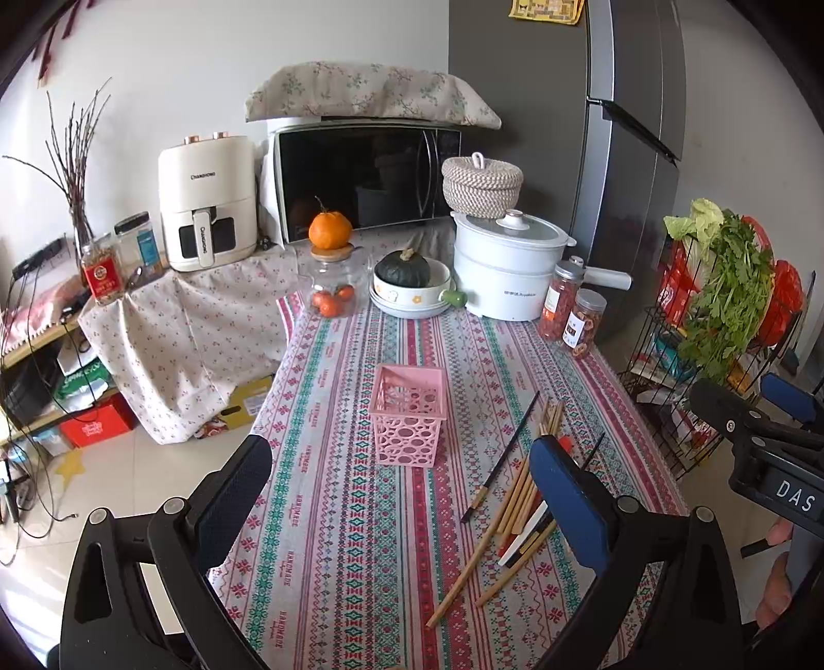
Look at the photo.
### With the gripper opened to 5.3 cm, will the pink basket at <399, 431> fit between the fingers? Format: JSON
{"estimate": false}

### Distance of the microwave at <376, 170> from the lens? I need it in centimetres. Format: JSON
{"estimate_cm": 63.0}

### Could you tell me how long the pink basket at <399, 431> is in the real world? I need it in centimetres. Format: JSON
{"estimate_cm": 11.7}

